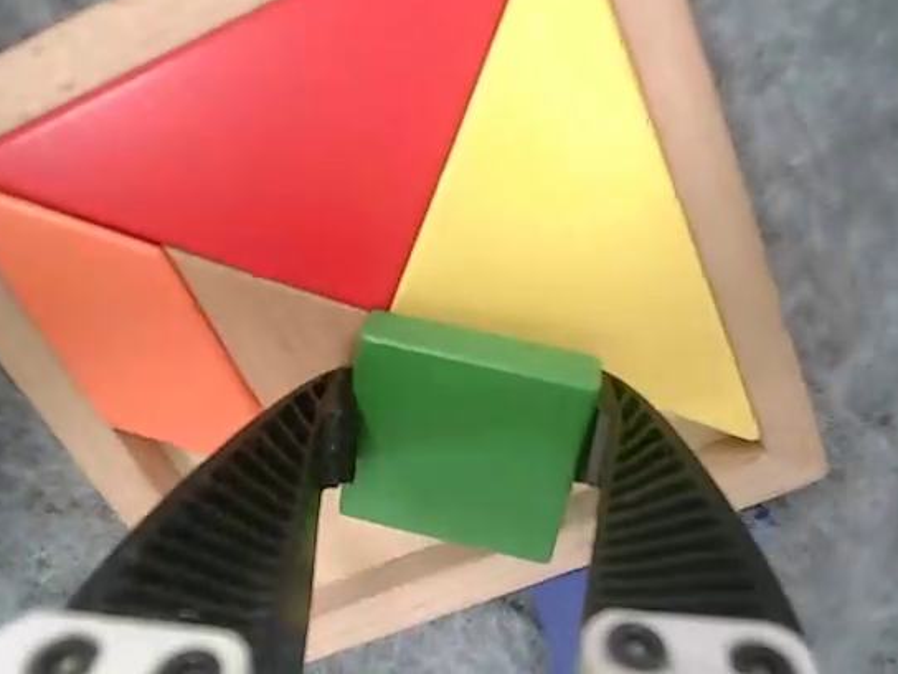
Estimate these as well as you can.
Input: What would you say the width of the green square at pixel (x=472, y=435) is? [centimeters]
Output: about 3.6 centimeters
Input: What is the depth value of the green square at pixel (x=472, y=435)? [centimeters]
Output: about 11.9 centimeters
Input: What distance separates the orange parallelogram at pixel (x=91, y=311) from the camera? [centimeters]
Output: about 12.5 centimeters
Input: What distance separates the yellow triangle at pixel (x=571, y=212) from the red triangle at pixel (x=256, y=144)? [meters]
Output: about 0.051 meters
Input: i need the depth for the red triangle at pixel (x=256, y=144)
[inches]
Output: about 4.6 inches
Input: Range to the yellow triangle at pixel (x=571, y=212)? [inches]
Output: about 4.7 inches
